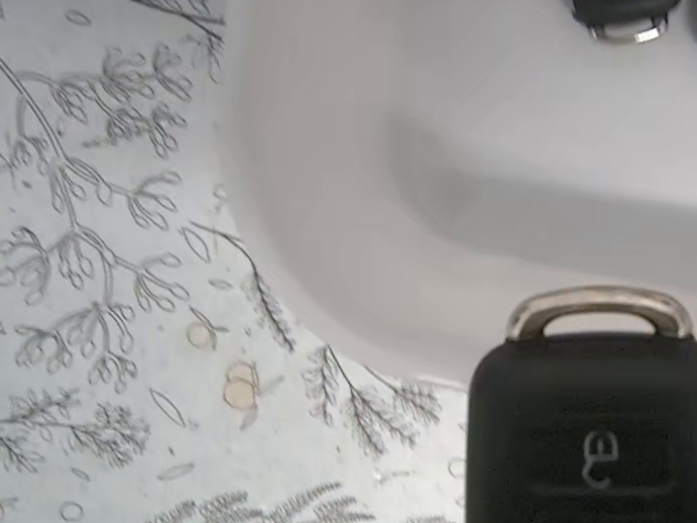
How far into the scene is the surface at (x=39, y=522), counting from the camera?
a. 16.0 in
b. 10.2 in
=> b
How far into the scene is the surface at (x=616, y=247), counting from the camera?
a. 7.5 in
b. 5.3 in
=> a
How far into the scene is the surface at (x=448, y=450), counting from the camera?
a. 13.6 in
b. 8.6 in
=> b
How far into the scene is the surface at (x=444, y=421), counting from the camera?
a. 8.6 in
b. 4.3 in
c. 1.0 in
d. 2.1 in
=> a
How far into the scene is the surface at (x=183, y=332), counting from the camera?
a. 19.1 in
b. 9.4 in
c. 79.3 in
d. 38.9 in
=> b
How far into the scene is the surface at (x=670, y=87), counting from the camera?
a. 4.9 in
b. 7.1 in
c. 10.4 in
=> b
